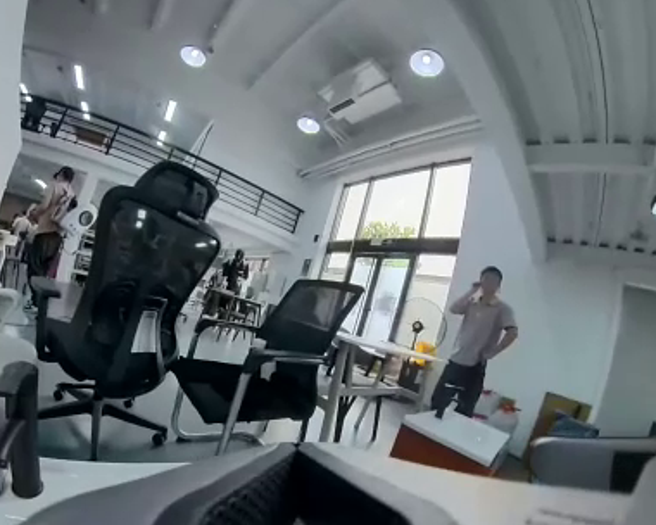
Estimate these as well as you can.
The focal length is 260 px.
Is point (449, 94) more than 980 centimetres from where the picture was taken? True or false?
False
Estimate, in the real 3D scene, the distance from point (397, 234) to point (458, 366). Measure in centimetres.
That's roughly 353.1 centimetres.
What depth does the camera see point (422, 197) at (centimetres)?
Looks like 505.6 centimetres.
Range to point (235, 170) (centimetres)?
Its depth is about 572.5 centimetres.
